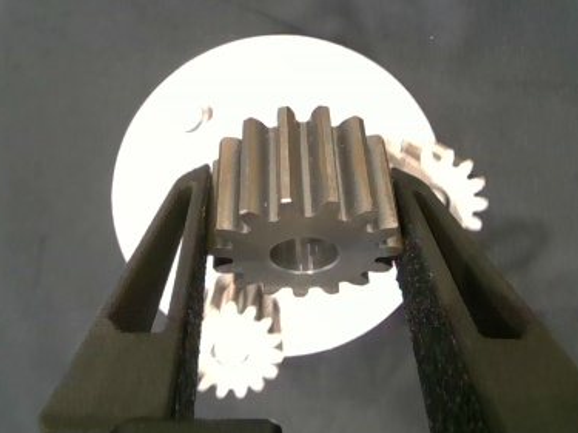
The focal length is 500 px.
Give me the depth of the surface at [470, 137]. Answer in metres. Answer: 0.214 m
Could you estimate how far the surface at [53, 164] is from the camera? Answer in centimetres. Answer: 20.5 cm
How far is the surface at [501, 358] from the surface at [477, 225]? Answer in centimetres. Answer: 12.1 cm
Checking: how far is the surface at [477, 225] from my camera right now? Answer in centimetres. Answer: 18.8 cm
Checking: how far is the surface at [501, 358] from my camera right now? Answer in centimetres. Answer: 7.5 cm
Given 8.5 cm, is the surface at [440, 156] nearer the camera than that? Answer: no
